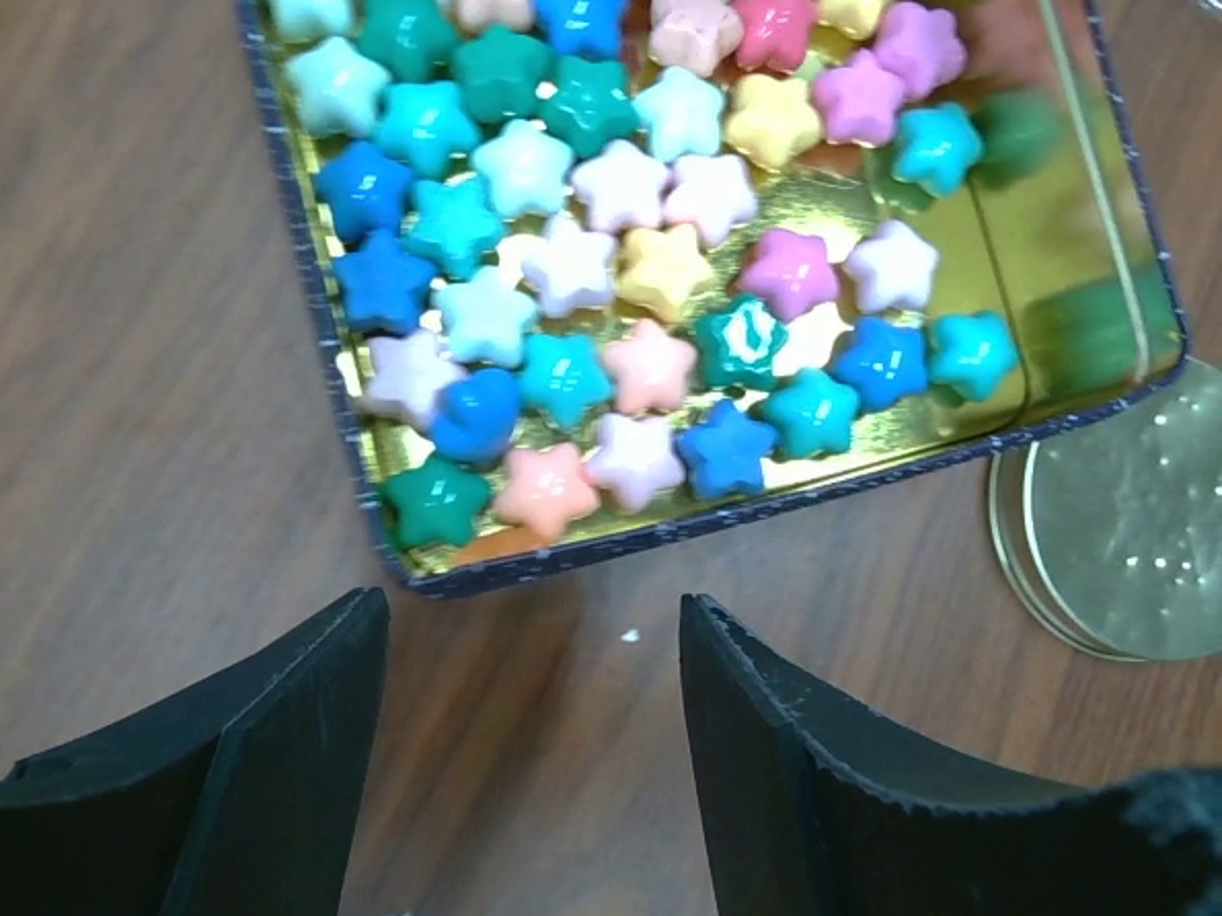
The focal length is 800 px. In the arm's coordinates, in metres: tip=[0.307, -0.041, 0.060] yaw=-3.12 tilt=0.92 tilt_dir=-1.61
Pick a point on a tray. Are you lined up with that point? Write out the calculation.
Tray: pixel (1060, 249)
Going straight down, the gripper lands at: (526, 595)
Offset right in the picture ≈ 0.134 m
Offset up in the picture ≈ 0.088 m
Picture right, in the arm's axes = (cos(yaw), sin(yaw)) = (cos(-3.12), sin(-3.12)) = (-1.000, -0.022)
Picture up, in the arm's axes = (-sin(yaw), cos(yaw)) = (0.022, -1.000)
Move = offset right × picture right + offset up × picture up = 0.134 × (-1.000, -0.022) + 0.088 × (0.022, -1.000) = (-0.132, -0.091) m
Goal = tip + move = (0.307, -0.041) + (-0.132, -0.091) = (0.175, -0.132) m
Distance to move = √((-0.132)² + (-0.091)²) = 0.160 m
Lined up (within 0.02 m)? 0.160 ≥ 0.02, so no
